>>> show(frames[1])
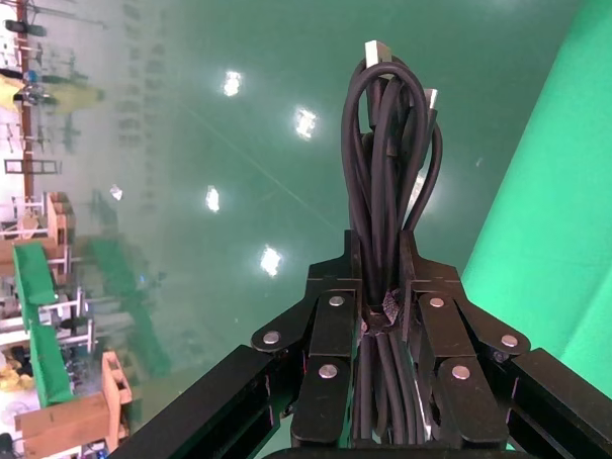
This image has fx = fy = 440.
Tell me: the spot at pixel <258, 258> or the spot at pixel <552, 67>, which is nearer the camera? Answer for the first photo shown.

the spot at pixel <552, 67>

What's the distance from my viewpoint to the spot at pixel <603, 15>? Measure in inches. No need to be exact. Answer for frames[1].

12 inches

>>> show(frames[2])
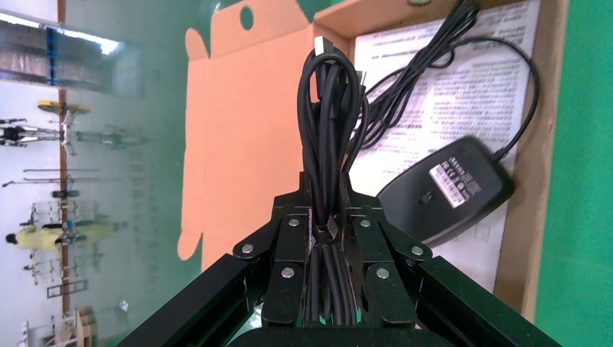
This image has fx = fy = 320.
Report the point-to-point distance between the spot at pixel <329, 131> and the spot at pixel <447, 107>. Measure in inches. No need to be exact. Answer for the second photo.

5 inches

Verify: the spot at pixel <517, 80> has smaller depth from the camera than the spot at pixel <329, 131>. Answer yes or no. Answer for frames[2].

no

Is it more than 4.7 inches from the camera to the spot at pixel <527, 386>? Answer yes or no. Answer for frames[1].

no

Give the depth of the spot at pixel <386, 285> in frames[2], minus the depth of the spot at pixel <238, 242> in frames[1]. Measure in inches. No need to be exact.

-28 inches

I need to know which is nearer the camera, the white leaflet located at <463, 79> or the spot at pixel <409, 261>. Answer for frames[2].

the spot at pixel <409, 261>

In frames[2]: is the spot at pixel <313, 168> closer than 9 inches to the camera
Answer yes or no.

yes

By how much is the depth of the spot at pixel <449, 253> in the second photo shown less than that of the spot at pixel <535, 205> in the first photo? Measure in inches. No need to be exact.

5 inches

